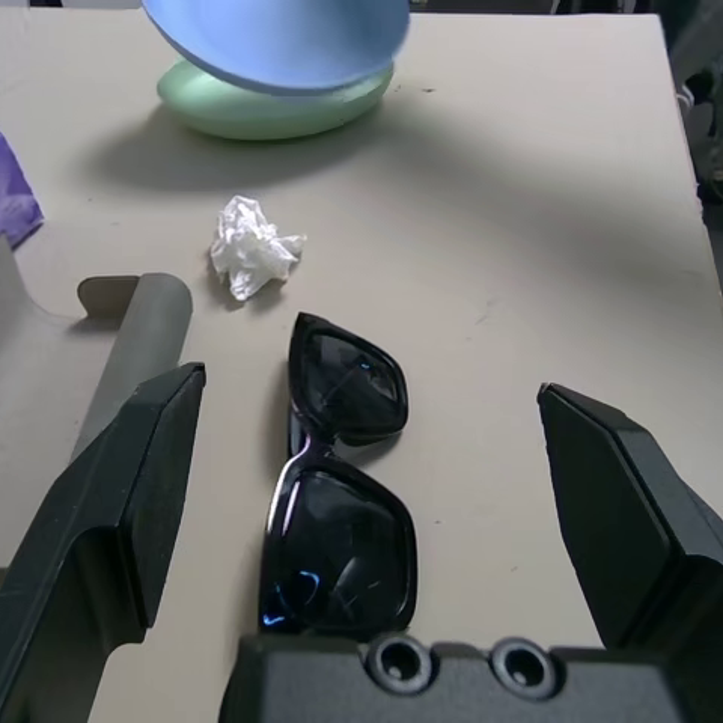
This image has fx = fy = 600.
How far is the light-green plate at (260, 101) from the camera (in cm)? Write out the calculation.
Physical size ≈ 16.4 cm
Endpoints: (159, 97), (373, 107)
Size in the image = sqrt((373 - 159)^2 + (107 - 97)^2) = 214 px
Distance from the camera = focal length * physical size / size in the image = 600 * 16.4 / 214 = 46.0 cm
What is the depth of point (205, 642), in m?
0.196
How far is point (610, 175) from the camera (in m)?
0.389
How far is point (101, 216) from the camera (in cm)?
38.8
